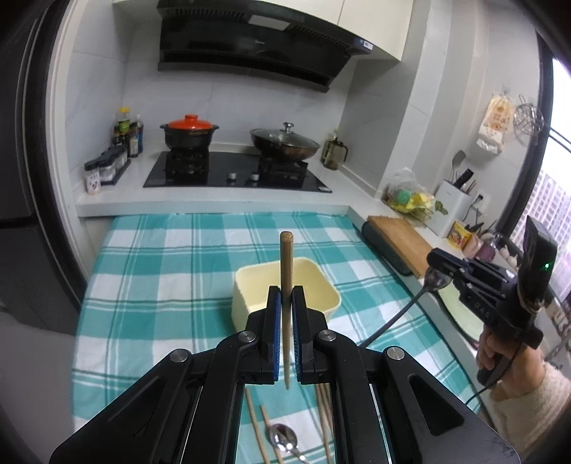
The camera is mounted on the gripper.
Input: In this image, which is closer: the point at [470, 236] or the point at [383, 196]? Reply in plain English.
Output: The point at [470, 236], by the look of it.
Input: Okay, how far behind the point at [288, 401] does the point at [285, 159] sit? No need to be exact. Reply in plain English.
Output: Close to 0.59 m.
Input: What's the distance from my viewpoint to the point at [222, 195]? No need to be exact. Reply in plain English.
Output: I'd estimate 0.70 m.
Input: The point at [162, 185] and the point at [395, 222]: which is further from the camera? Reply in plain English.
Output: The point at [395, 222], it's more distant.
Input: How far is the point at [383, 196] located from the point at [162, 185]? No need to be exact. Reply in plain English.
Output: approx 0.98 m
